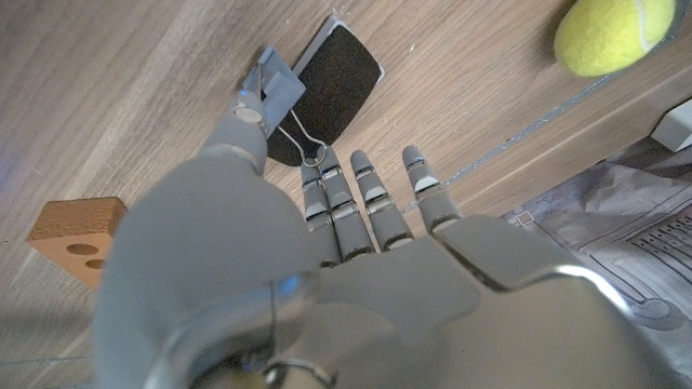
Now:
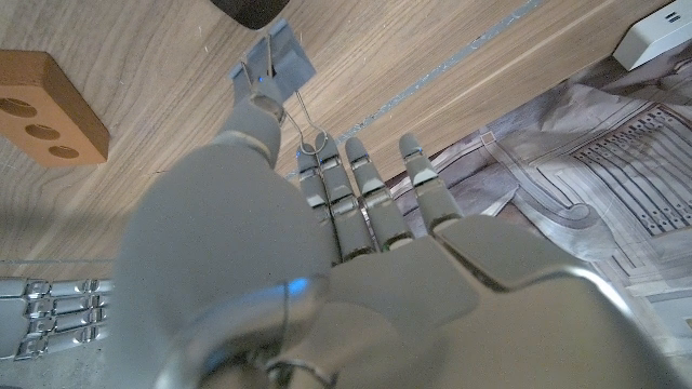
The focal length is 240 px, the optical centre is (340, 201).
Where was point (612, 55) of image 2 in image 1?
[650, 136]
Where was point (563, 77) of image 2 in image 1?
[601, 158]
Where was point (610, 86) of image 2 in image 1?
[657, 167]
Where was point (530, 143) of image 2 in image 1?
[575, 225]
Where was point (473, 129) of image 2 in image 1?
[506, 210]
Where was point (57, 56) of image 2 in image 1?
[125, 198]
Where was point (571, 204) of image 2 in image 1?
[643, 299]
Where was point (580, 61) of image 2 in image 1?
[615, 144]
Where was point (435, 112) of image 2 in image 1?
[466, 201]
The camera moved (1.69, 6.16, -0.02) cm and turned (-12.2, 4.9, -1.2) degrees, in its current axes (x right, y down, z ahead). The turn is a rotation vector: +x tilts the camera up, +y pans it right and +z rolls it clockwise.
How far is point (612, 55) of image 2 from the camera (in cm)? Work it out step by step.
In image 1: (650, 136)
Lens distortion: small, but non-square pixels can throw off triangulation
Estimated depth ~ 45.9 cm
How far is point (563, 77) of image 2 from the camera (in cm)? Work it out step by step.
In image 1: (601, 158)
Lens distortion: small, but non-square pixels can throw off triangulation
Estimated depth ~ 48.0 cm
